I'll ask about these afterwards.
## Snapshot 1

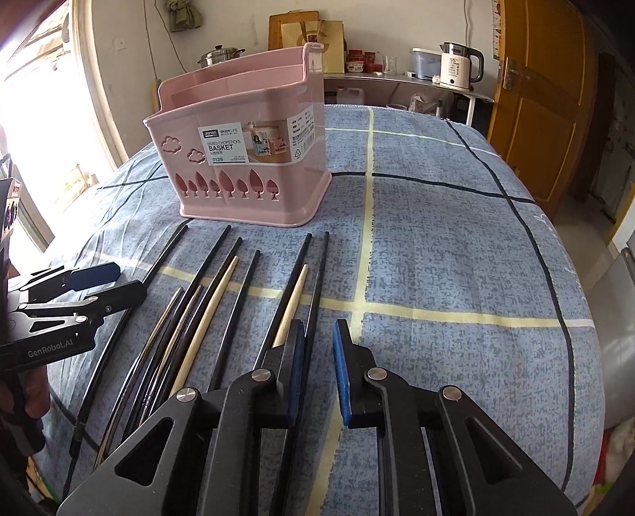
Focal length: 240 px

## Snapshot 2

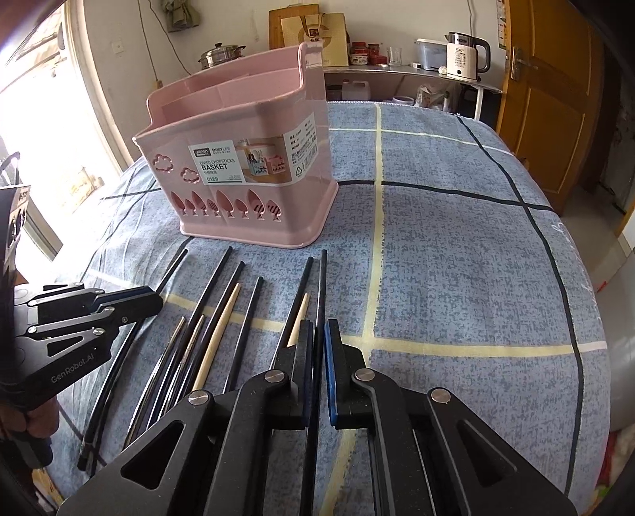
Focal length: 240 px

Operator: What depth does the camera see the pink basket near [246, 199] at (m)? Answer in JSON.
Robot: {"value_m": 0.162}
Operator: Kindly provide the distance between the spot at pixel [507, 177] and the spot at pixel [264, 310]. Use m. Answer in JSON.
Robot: {"value_m": 0.299}
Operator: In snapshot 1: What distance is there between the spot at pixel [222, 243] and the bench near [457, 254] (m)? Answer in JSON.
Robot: {"value_m": 0.181}
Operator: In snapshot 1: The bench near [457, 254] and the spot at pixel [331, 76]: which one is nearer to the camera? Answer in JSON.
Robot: {"value": "bench near [457, 254]"}
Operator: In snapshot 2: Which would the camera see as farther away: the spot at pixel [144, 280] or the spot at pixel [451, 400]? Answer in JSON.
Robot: {"value": "spot at pixel [144, 280]"}
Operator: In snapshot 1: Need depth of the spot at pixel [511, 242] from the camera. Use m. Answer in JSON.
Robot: {"value_m": 0.159}
